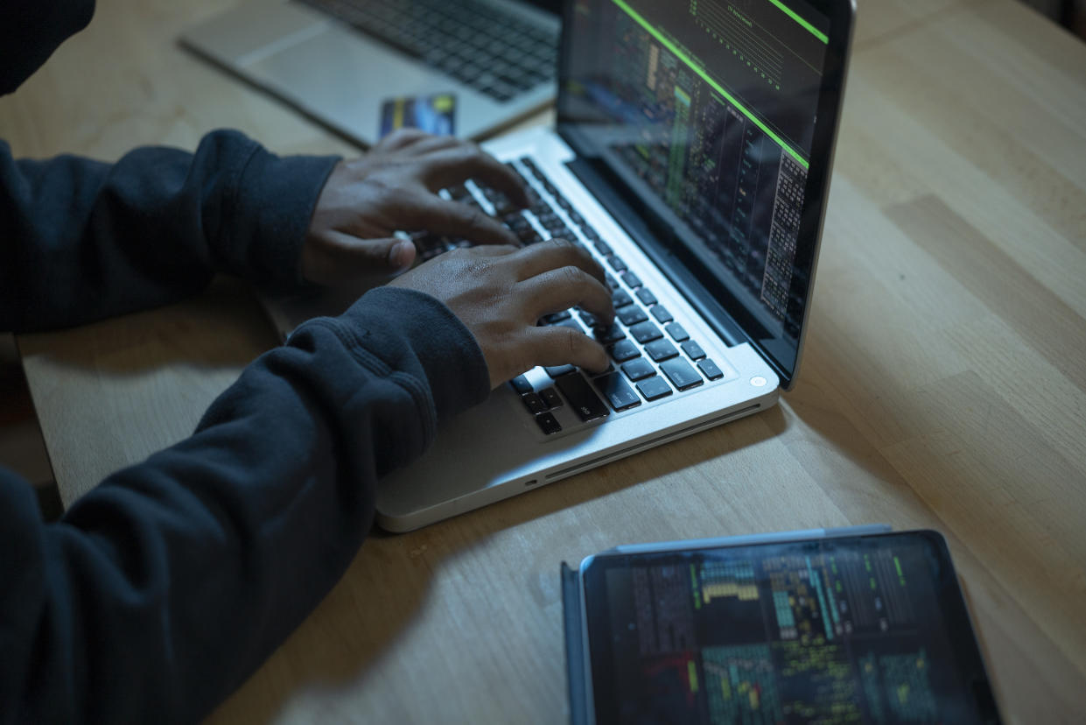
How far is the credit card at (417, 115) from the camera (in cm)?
98.8
